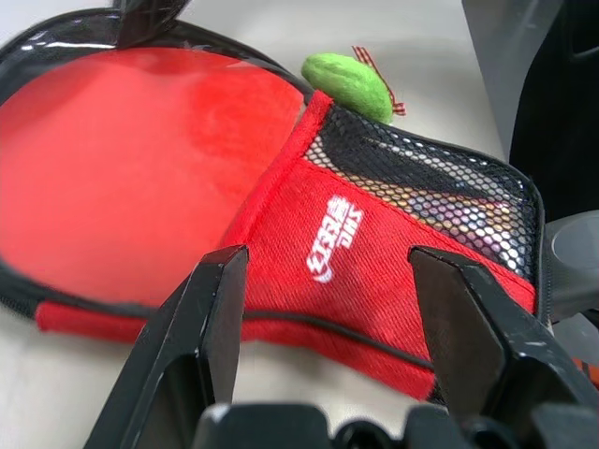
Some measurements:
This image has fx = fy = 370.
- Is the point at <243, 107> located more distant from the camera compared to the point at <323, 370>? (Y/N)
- Y
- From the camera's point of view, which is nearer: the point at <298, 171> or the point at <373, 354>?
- The point at <373, 354> is closest.
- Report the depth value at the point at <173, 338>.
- It's 6.3 cm away.
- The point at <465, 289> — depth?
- Estimated at 7.4 cm.
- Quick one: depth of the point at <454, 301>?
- Close to 7.8 cm.
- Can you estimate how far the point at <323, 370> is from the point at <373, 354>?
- It's about 2.5 cm.
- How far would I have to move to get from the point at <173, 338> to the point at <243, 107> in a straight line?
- Looks like 15.3 cm.
